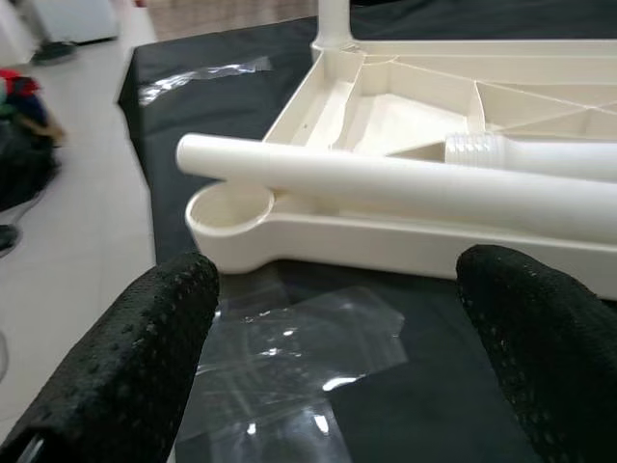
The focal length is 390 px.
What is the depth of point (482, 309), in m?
0.089
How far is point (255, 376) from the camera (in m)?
0.180
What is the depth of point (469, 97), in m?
0.336
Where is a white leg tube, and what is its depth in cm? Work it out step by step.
Pixel: (333, 16)
Edge pixels: (318, 25), (349, 25)
Size in pixels = 349 − 318 = 31 px
Actual size ≈ 3.6 cm
Depth = focal length × actual size / size in pixels = 390 × 3.6 / 31 = 45.3 cm
